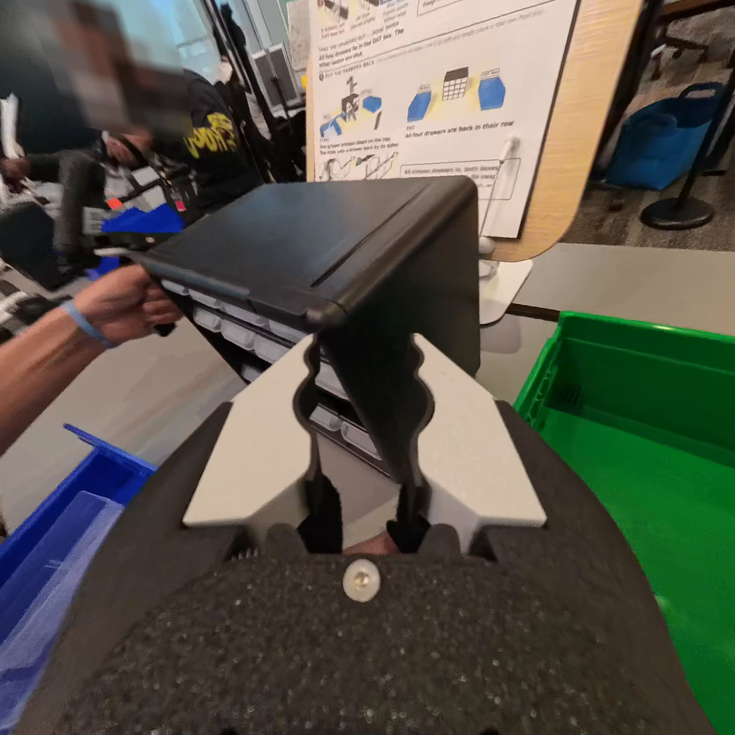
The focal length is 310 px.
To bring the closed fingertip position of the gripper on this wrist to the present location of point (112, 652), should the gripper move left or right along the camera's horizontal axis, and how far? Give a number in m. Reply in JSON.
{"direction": "left", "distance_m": 0.036}

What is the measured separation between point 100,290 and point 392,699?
45.3cm

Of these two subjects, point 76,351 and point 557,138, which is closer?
point 557,138

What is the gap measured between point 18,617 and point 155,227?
943 mm

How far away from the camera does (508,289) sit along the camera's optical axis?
43.8 cm

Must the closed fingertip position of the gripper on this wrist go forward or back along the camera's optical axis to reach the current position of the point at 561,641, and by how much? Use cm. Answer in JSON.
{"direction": "back", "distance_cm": 10.9}

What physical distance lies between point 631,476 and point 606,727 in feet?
0.95

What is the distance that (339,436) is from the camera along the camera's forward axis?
1.087 ft

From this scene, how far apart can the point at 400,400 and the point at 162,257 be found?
0.24 metres

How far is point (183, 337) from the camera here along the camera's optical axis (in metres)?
0.61

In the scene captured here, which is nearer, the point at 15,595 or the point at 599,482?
the point at 599,482

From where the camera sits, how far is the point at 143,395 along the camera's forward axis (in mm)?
515

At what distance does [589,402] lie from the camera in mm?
294

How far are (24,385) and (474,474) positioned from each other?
46.2 centimetres

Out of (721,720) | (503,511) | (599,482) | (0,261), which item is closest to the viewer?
(503,511)

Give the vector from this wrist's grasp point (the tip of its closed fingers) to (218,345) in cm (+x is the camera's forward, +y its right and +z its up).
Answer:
(21.1, -17.5, 1.1)

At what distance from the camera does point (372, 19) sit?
12.63 inches

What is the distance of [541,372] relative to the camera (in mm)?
235

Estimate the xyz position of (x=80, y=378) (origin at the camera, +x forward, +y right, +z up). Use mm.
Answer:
(608, -566, -21)

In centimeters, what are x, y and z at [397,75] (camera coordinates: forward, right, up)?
(32.2, 3.1, 30.4)

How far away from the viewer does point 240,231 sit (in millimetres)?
257

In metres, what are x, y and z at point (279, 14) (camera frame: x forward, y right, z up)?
(4.616, -1.315, 5.281)

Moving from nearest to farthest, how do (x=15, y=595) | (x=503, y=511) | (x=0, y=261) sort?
1. (x=503, y=511)
2. (x=15, y=595)
3. (x=0, y=261)

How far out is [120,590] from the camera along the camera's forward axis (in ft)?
0.17

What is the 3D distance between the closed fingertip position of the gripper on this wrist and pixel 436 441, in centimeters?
8.3

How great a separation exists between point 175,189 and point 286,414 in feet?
4.64

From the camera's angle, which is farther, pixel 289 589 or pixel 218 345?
pixel 218 345
